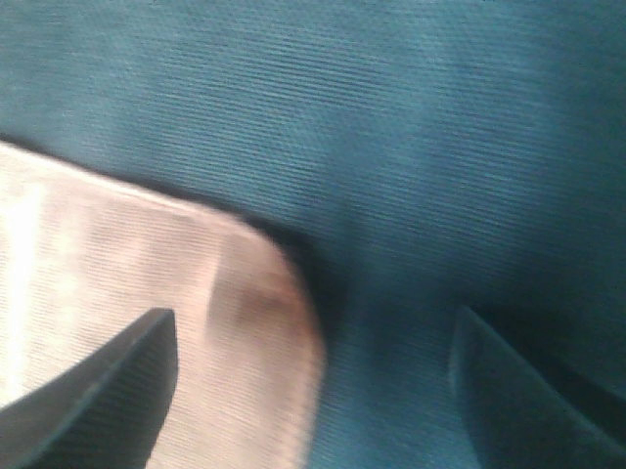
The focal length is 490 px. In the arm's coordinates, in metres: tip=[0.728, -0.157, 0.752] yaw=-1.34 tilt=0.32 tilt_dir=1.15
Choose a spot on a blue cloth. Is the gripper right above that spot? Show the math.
Blue cloth: pixel (437, 142)
Going straight down, the gripper lands at: (324, 325)
Gap right in the picture ≈ 0.027 m
Gap up in the picture ≈ 0.049 m
Picture right, in the arm's axes = (cos(yaw), sin(yaw)) = (cos(-1.34), sin(-1.34)) = (0.229, -0.973)
Picture up, in the arm's axes = (-sin(yaw), cos(yaw)) = (0.973, 0.229)
Move = gap right × picture right + gap up × picture up = 0.027 × (0.229, -0.973) + 0.049 × (0.973, 0.229) = (0.054, -0.015) m
Target = tip + move = (0.728, -0.157) + (0.054, -0.015) = (0.782, -0.172) m
Length of the move = √(0.054² + (-0.015)²) = 0.056 m
Lined up (within 0.02 m)? 0.056 ≥ 0.02, so no
